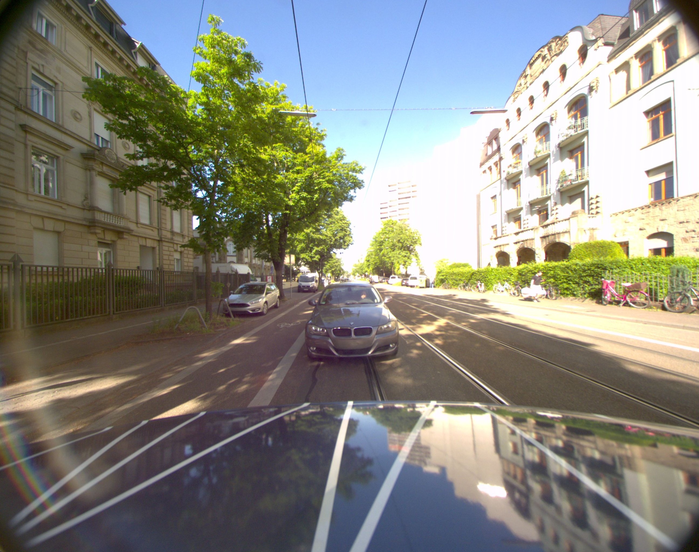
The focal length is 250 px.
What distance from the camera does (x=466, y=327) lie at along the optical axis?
775cm

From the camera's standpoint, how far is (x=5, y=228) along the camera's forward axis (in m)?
10.4

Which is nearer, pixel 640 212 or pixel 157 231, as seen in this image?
pixel 640 212

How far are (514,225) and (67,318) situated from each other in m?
31.4

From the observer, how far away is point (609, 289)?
1033cm

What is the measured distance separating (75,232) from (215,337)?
1309cm

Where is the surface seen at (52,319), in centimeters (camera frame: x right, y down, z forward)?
(-922, 127, 759)

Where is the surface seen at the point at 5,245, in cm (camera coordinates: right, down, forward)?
(-1461, -140, 1037)

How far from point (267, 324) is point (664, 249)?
69.7 ft

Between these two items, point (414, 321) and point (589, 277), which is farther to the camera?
point (589, 277)

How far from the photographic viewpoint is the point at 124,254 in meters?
16.2

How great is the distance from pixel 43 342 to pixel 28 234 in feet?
29.4

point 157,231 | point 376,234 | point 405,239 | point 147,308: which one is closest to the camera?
point 147,308

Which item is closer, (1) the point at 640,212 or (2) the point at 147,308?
(2) the point at 147,308

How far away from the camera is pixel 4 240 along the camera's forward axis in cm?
1036

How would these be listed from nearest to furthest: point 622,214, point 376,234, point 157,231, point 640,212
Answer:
point 640,212 → point 622,214 → point 157,231 → point 376,234

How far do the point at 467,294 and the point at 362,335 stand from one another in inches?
745

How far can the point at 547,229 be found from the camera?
18.6 m

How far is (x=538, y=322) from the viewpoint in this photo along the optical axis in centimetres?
837

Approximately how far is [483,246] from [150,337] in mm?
33164

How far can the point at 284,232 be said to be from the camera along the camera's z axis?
1613 cm

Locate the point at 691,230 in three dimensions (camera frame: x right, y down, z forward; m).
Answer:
(17.08, -2.41, 12.33)

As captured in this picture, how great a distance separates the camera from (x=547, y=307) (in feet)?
38.2
